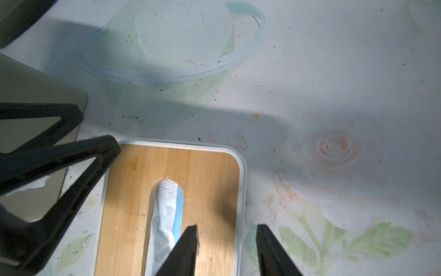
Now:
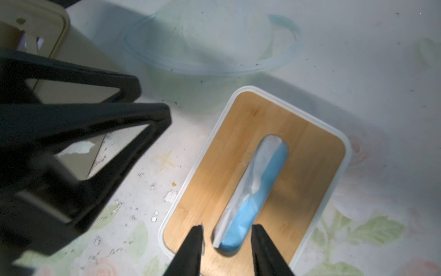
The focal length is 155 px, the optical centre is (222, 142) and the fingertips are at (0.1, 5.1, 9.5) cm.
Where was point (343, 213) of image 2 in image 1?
[334, 223]
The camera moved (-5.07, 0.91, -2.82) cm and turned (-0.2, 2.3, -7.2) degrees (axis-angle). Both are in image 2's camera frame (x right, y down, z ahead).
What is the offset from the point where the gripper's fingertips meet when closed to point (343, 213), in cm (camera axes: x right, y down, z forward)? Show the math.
Match in image 1: (334, 223)
Lens distortion: small
With the camera's turn undone = (334, 223) rotated by (0.2, -2.3, 7.2) degrees = (314, 233)
Disparity in x = 314 - 343 = -29 px
Pixels from centre = 314 - 222 = 92 px
Depth = (focal length × move right - pixels from centre × move ahead) / disparity = (155 × (-5.07) - 92 × (-2.82)) / (-29) = (-785.85 - (-259.44)) / (-29) = -526.41 / (-29) = 18.2 cm
Right of the camera ≈ 14.2 cm
Down from the camera ≈ 7.8 cm
From the fingertips = (right, down, depth) - fingertips = (14.2, 7.8, 18.2) - (0.1, 5.1, 9.5) = (14.1, 2.7, 8.7) cm
Between the fingers? no
